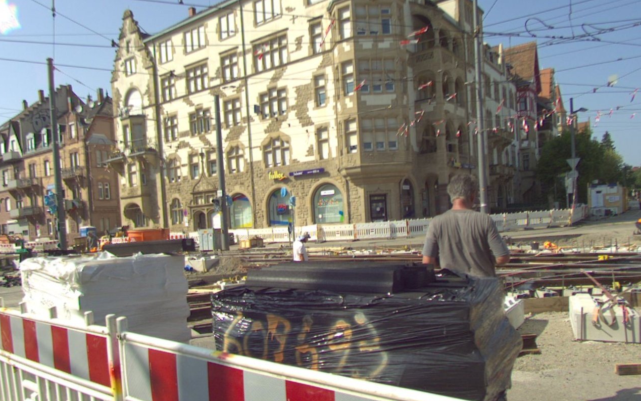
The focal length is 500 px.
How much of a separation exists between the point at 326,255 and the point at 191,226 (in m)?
23.4

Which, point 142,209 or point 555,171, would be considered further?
point 555,171

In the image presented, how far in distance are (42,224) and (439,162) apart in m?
47.4

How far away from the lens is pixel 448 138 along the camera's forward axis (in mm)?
42317

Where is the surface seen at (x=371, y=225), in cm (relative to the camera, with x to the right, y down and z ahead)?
(305, 149, 3143)

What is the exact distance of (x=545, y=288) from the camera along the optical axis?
1050 cm

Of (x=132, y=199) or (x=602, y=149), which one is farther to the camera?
(x=602, y=149)

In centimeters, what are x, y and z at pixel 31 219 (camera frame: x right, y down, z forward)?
(-3505, 214, 5797)

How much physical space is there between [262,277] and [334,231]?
18120mm

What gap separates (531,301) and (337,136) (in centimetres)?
2589

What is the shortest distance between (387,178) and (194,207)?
1790 cm

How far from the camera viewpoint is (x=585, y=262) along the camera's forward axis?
14569 mm

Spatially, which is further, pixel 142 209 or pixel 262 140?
pixel 142 209

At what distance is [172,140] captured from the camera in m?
44.8

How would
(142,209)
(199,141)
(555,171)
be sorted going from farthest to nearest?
(555,171), (142,209), (199,141)

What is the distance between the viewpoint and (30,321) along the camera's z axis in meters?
8.98

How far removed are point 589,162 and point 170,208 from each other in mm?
43863

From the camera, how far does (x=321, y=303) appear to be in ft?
35.1

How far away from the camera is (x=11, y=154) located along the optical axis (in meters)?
62.1

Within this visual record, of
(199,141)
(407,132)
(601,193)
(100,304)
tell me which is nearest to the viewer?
(100,304)

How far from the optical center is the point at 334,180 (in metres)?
35.2

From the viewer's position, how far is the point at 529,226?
32.5 metres

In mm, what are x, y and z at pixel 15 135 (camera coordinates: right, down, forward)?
(-38935, -8113, 61589)
